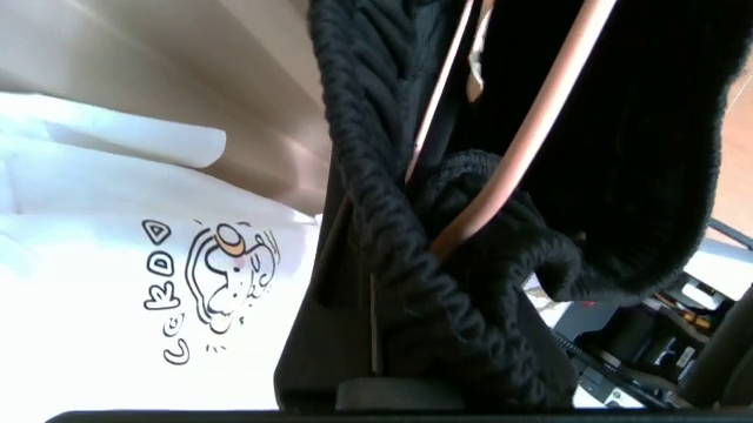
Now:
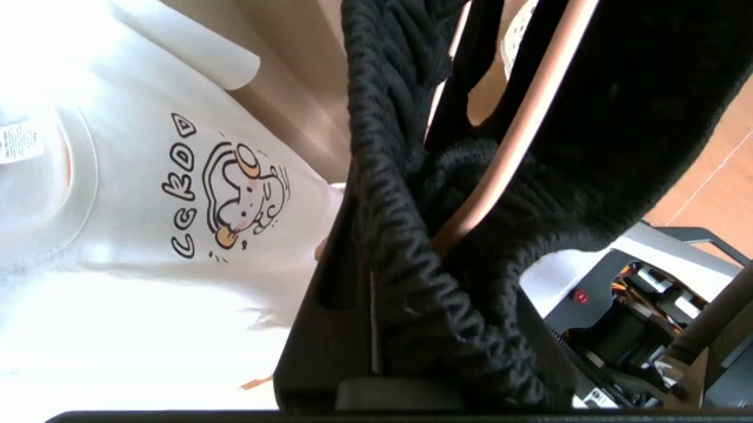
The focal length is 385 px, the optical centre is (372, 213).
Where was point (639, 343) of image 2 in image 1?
[652, 338]
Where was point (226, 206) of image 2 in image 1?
[215, 295]
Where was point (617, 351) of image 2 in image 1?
[631, 349]
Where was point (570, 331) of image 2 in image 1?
[582, 336]
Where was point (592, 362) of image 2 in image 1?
[608, 362]
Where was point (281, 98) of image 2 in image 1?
[257, 155]
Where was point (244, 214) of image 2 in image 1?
[235, 295]
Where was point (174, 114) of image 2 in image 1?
[145, 221]
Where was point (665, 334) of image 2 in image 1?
[675, 325]
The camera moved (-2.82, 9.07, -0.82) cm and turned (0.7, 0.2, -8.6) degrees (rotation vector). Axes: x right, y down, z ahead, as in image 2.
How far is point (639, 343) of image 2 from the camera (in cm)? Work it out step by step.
Match in image 1: (652, 338)
Lens distortion: small
Corrected for the turn = (652, 338) rotated by (-0.7, -0.2, 8.6) degrees = (629, 383)
Shift in y = 383 - 343 = 40 px
Pixels from centre = 383 - 213 = 170 px
Depth = (focal length × move down - pixels from centre × move ahead) / shift = (385 × 9.07 - 170 × (-0.82)) / 40 = (3491.95 - (-139.4)) / 40 = 3631.35 / 40 = 90.8 cm
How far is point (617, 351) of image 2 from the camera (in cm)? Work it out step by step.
Match in image 1: (631, 349)
Lens distortion: small
Corrected for the turn = (631, 349) rotated by (-0.7, -0.2, 8.6) degrees = (607, 391)
Shift in y = 391 - 351 = 40 px
Pixels from centre = 391 - 213 = 178 px
Depth = (focal length × move down - pixels from centre × move ahead) / shift = (385 × 9.07 - 178 × (-0.82)) / 40 = (3491.95 - (-145.96)) / 40 = 3637.91 / 40 = 90.9 cm
